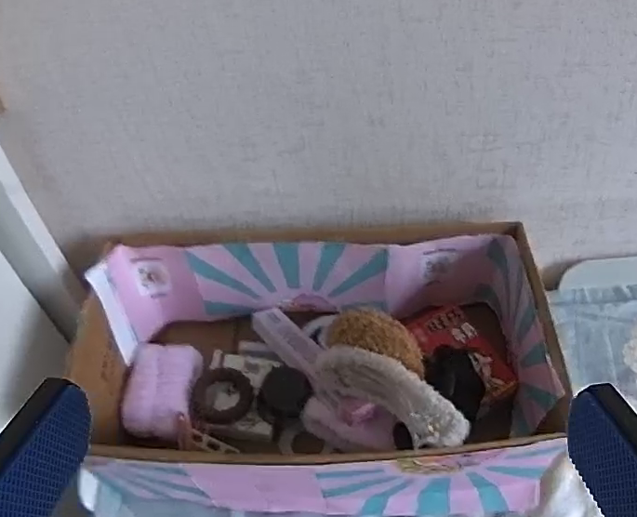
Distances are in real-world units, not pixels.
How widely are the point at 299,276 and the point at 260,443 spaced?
14.5 centimetres

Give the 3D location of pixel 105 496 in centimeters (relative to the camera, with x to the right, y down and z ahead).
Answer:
(-16.9, 18.8, 40.2)

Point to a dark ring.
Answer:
(224,393)

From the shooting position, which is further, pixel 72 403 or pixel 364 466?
pixel 364 466

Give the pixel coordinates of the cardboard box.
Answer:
(322, 351)

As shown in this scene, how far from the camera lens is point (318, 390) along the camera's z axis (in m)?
0.448

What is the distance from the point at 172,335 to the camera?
525 mm

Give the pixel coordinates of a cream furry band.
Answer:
(405, 389)

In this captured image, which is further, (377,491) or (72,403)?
(377,491)

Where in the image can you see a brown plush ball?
[378, 342]

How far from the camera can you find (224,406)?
45.7 centimetres

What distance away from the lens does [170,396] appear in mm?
452

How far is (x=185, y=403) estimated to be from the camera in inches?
17.97

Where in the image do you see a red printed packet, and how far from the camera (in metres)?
(457,342), 0.466 metres

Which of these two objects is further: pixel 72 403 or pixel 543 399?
pixel 543 399

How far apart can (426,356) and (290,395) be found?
0.115 meters

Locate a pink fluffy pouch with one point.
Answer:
(164, 384)

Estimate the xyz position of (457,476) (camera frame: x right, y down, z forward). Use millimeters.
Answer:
(93, 147, 358)

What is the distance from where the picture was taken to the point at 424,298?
1.666ft

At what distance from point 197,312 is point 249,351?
0.068 m

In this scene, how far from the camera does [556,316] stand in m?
0.518

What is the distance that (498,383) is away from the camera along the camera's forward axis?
435mm

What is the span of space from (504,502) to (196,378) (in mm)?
274
